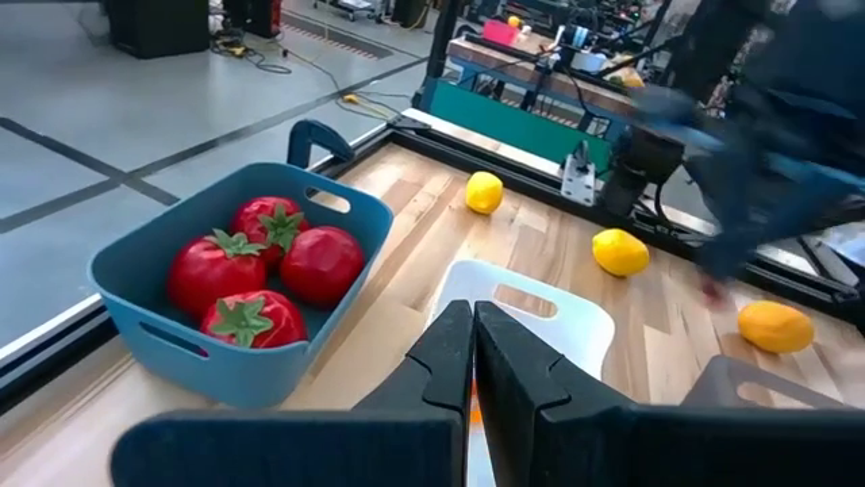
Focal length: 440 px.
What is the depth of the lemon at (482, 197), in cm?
58.0
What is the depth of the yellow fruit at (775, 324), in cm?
49.4
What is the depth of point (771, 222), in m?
0.226
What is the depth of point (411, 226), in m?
0.530
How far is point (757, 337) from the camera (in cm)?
49.6
